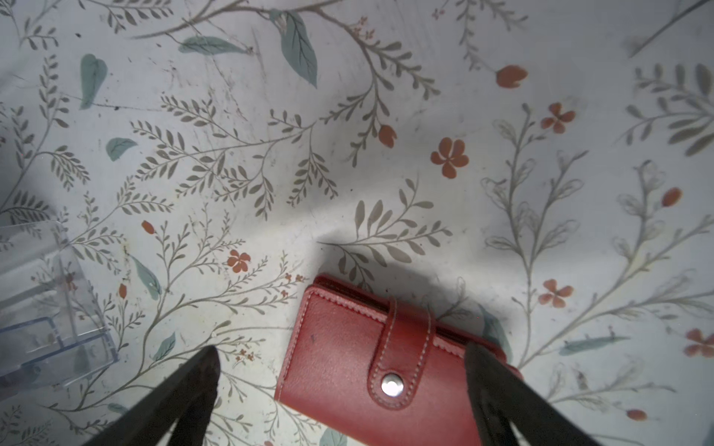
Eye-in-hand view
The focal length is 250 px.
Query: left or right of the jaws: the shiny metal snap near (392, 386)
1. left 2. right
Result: 2
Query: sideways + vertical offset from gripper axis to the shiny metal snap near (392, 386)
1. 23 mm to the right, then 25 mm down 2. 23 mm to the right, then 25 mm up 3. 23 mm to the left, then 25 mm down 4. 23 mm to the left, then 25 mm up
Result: 1
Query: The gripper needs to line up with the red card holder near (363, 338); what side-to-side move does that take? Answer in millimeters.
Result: 10 mm to the right.
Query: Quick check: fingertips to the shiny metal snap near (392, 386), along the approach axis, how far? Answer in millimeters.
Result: 5 mm.
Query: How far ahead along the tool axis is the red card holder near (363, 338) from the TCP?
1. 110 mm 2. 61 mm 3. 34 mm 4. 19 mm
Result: 4
